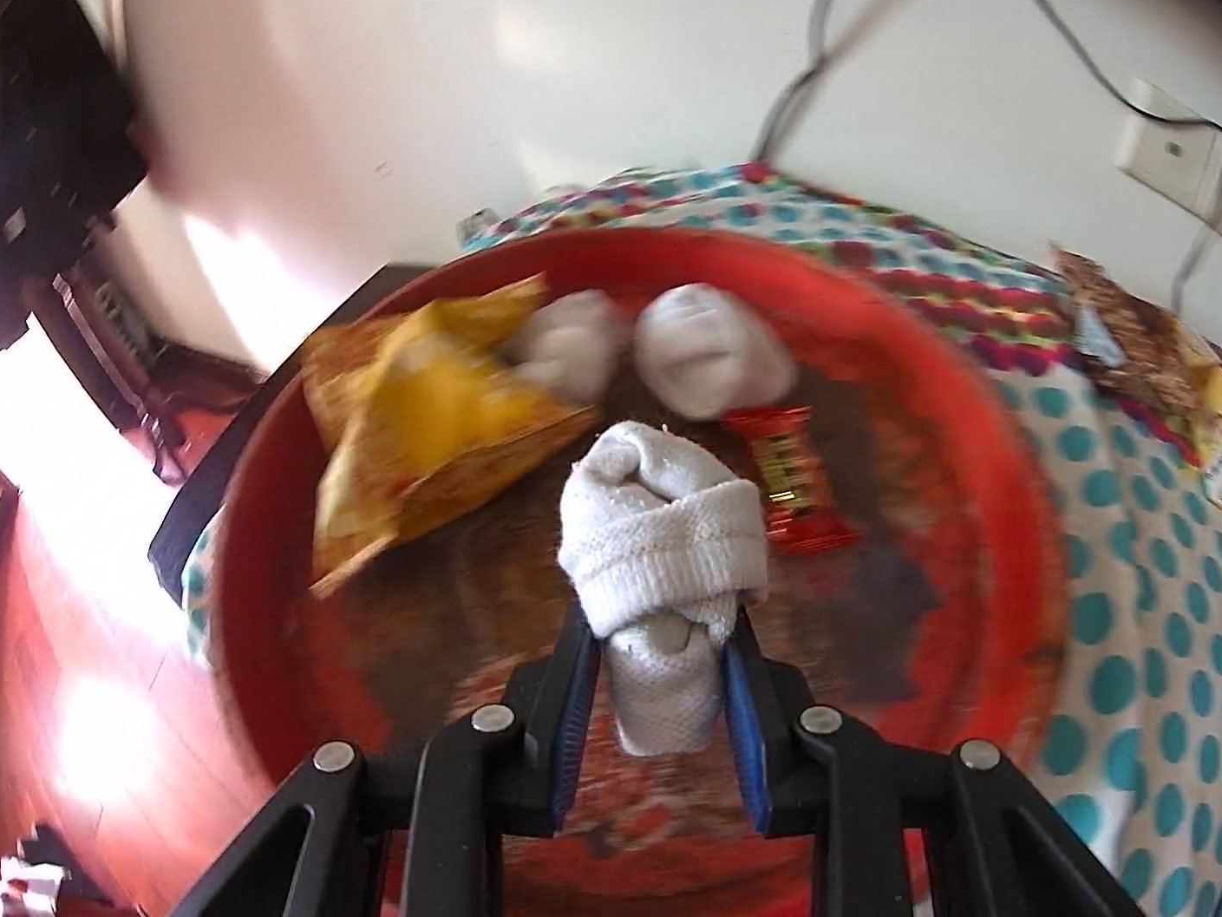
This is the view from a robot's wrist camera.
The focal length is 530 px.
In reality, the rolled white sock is 4.0 cm wide.
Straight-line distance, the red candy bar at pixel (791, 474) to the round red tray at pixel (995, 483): 9.1 cm.
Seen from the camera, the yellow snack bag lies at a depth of 16.6 cm.
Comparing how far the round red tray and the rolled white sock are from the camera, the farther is the round red tray.
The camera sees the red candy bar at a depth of 19.0 cm.
